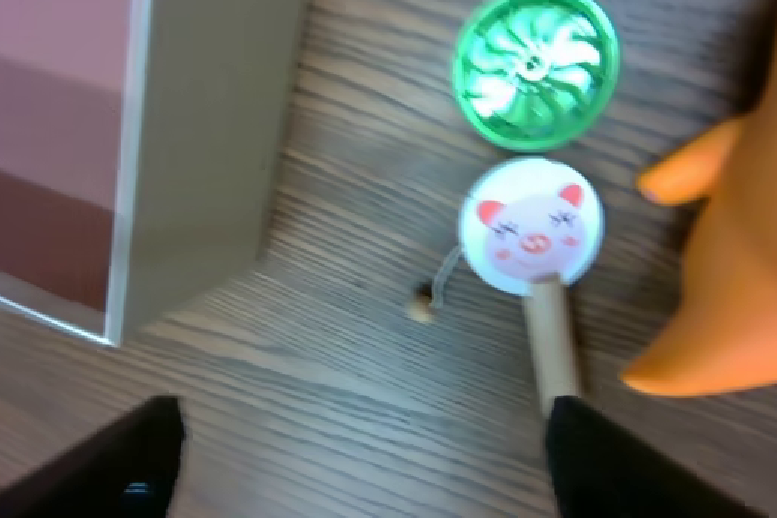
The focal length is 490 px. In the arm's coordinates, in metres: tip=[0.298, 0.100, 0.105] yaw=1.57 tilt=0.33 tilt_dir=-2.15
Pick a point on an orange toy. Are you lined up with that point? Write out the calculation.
Orange toy: pixel (753, 332)
Going straight down, the gripper lands at: (434, 264)
Gap right in the image ≈ 0.090 m
Gap up in the image ≈ 0.005 m (as if seen from straight overhead; perspective puts the point's pixel below the landing spot)
Image right, in the arm's axes = (cos(yaw), sin(yaw)) = (cos(1.57), sin(1.57)) = (0.001, 1.000)
Image up, in the arm's axes = (-sin(yaw), cos(yaw)) = (-1.000, 0.001)
Move = gap right * image right + gap up * image up = 0.090 * (0.001, 1.000) + 0.005 * (-1.000, 0.001) = (-0.005, 0.090) m
New position = tip + move = (0.298, 0.100) + (-0.005, 0.090) = (0.293, 0.190) m
Length of the move = sqrt((-0.005)^2 + 0.090^2) = 0.090 m
Lined up (within 0.02 m)? 0.090 >= 0.02, so no
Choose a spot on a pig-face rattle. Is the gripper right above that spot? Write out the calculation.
Pig-face rattle: pixel (530, 230)
Going straight down, the gripper lands at: (434, 264)
Gap right in the image ≈ 0.035 m
Gap up in the image ≈ 0.021 m
Image right, in the arm's axes = (cos(yaw), sin(yaw)) = (cos(1.57), sin(1.57)) = (0.001, 1.000)
Image up, in the arm's axes = (-sin(yaw), cos(yaw)) = (-1.000, 0.001)
Move = gap right * image right + gap up * image up = 0.035 * (0.001, 1.000) + 0.021 * (-1.000, 0.001) = (-0.021, 0.035) m
New position = tip + move = (0.298, 0.100) + (-0.021, 0.035) = (0.277, 0.135) m
Length of the move = sqrt((-0.021)^2 + 0.035^2) = 0.041 m
Lined up (within 0.02 m)? 0.041 >= 0.02, so no
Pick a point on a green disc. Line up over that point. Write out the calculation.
Green disc: pixel (536, 50)
Going straight down, the gripper lands at: (434, 264)
Gap right in the image ≈ 0.032 m
Gap up in the image ≈ 0.079 m
Image right, in the arm's axes = (cos(yaw), sin(yaw)) = (cos(1.57), sin(1.57)) = (0.001, 1.000)
Image up, in the arm's axes = (-sin(yaw), cos(yaw)) = (-1.000, 0.001)
Move = gap right * image right + gap up * image up = 0.032 * (0.001, 1.000) + 0.079 * (-1.000, 0.001) = (-0.079, 0.032) m
New position = tip + move = (0.298, 0.100) + (-0.079, 0.032) = (0.219, 0.132) m
Length of the move = sqrt((-0.079)^2 + 0.032^2) = 0.085 m
Lined up to begin with (within 0.02 m)? 0.085 >= 0.02, so no
